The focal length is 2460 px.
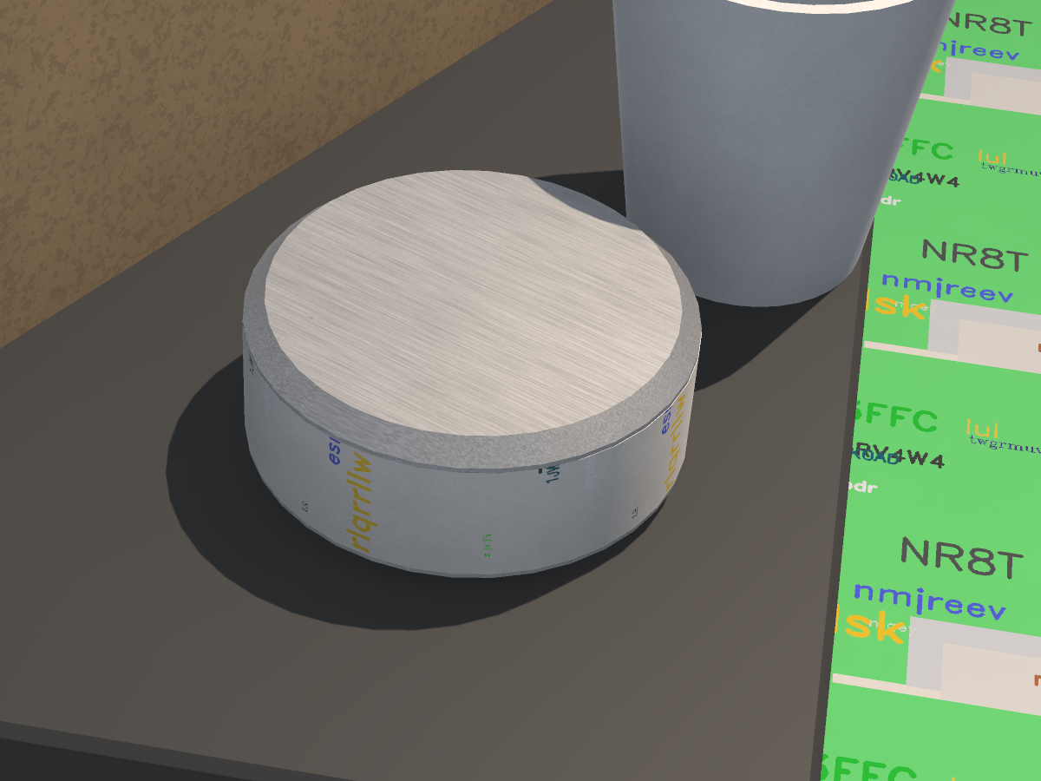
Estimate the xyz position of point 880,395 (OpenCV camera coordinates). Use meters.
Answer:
(0.237, 0.003, 1.618)

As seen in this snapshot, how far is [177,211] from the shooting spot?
513 mm

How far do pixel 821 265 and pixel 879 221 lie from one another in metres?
1.272

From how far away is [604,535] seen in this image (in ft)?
1.465

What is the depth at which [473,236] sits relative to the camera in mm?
466

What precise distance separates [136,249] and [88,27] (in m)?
0.059

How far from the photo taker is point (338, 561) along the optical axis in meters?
0.449

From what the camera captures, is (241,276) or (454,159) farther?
(454,159)

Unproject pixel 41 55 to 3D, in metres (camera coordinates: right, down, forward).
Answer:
(-0.089, -0.062, 0.457)

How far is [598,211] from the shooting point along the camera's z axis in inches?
18.68

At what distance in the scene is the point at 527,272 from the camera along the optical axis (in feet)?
1.506

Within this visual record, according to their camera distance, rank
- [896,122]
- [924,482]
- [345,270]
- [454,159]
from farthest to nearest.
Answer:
[924,482], [454,159], [896,122], [345,270]

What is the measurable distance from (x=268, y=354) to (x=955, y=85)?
4.993 ft

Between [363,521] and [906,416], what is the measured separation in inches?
47.20

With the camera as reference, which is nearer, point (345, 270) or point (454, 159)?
point (345, 270)

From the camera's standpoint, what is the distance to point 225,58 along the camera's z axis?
50.2cm

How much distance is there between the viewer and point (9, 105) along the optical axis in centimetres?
45.7

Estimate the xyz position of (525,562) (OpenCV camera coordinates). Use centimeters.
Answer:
(0.1, 3.1, 44.1)

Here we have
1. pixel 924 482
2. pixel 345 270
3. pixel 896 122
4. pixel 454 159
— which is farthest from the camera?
pixel 924 482

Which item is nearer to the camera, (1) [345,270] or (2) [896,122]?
(1) [345,270]

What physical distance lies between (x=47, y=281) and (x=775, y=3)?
0.505 feet

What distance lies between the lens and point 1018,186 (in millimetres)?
1802

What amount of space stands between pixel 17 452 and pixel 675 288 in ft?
0.420
